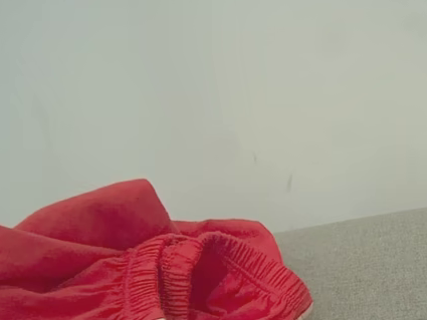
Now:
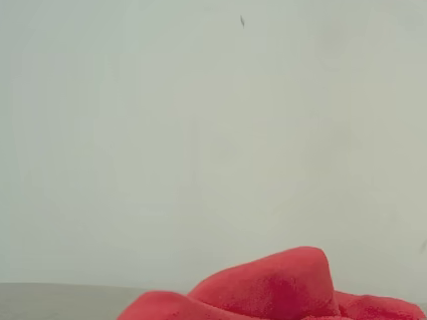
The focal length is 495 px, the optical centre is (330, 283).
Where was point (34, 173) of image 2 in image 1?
out of view
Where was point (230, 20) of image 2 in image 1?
out of view
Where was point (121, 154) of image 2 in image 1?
out of view
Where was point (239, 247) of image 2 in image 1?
hidden
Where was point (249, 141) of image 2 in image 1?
[99, 112]
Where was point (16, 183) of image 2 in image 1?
out of view
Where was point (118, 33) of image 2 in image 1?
out of view
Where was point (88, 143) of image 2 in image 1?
out of view
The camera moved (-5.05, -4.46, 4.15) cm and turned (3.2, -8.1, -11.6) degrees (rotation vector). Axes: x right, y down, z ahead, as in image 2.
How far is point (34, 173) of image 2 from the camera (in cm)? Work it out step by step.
Same point in image 1: out of view, so can't triangulate
Depth: about 67.4 cm
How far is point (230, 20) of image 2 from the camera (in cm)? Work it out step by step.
Same point in image 1: out of view, so can't triangulate
Depth: about 51.9 cm
